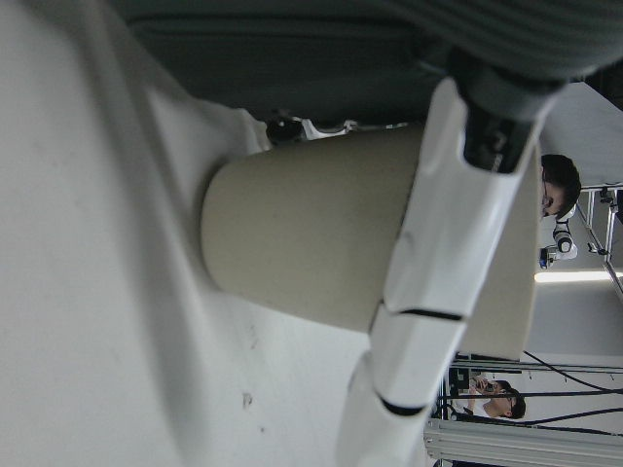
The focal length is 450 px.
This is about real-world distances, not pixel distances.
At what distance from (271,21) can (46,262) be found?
7.6 centimetres

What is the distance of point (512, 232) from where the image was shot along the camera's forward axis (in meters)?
0.120

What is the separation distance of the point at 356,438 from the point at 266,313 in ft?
0.319

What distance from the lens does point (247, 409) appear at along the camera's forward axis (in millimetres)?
196

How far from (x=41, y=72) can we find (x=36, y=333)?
6.2 cm

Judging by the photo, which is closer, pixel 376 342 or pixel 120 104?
pixel 376 342

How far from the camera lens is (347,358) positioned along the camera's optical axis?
1.124 ft

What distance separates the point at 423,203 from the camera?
0.297ft

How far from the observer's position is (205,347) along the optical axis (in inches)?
6.61

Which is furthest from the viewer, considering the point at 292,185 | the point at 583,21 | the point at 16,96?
the point at 292,185

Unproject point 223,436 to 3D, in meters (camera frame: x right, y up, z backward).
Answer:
(-0.035, -0.080, -0.177)

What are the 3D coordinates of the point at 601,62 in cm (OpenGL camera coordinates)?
(4.9, 2.9, -7.6)

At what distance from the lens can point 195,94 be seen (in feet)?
0.369

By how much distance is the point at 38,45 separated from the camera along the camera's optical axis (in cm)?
10.6

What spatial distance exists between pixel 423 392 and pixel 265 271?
65mm

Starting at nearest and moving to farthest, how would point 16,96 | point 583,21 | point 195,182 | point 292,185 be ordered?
1. point 583,21
2. point 16,96
3. point 292,185
4. point 195,182

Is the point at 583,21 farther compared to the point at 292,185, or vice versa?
the point at 292,185

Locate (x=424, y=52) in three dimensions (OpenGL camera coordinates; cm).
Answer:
(2.2, 3.6, -8.9)

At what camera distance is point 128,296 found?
132mm

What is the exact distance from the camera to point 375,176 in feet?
0.395

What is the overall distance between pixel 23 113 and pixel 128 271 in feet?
0.165

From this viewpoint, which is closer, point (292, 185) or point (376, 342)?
point (376, 342)
